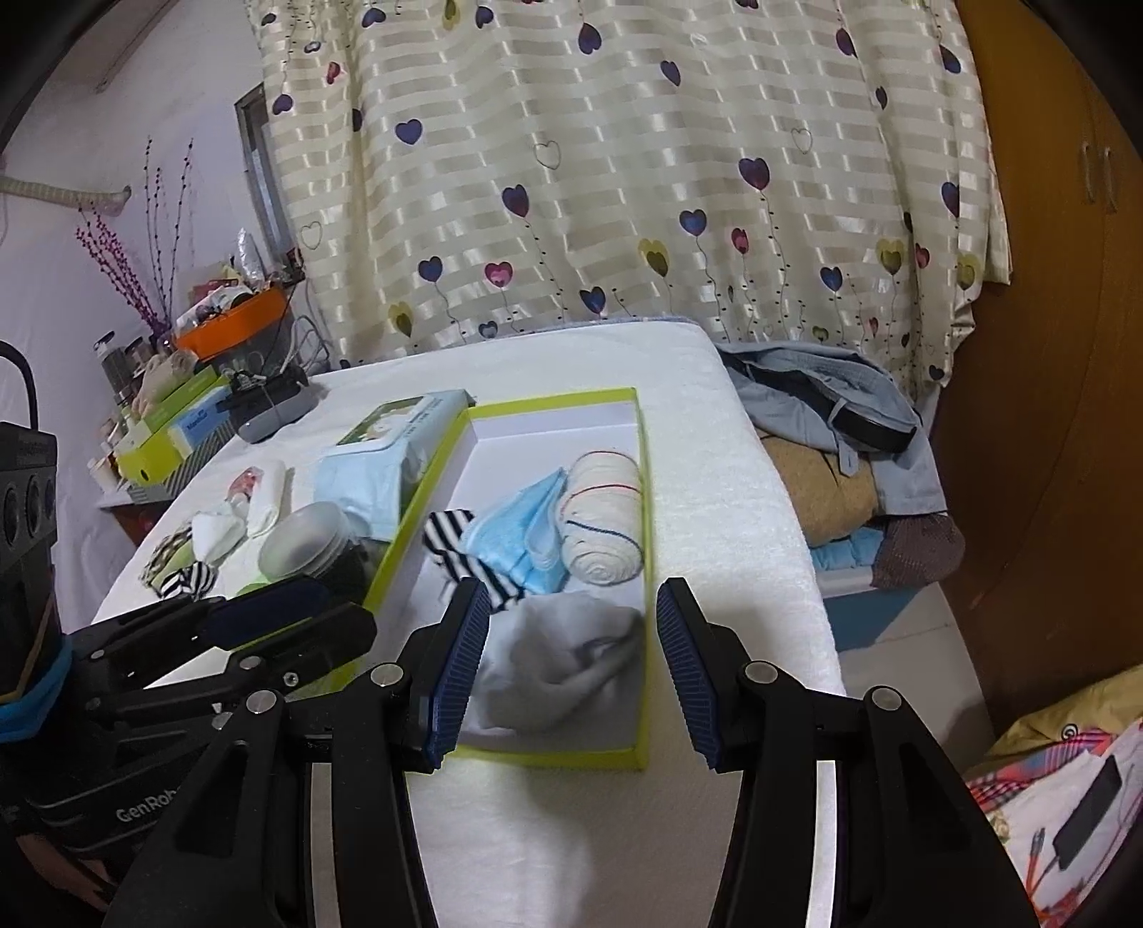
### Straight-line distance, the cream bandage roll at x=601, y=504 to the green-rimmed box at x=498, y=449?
About 170 mm

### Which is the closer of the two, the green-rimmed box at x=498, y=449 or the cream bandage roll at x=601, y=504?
The cream bandage roll

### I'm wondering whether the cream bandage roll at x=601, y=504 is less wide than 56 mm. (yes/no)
Yes

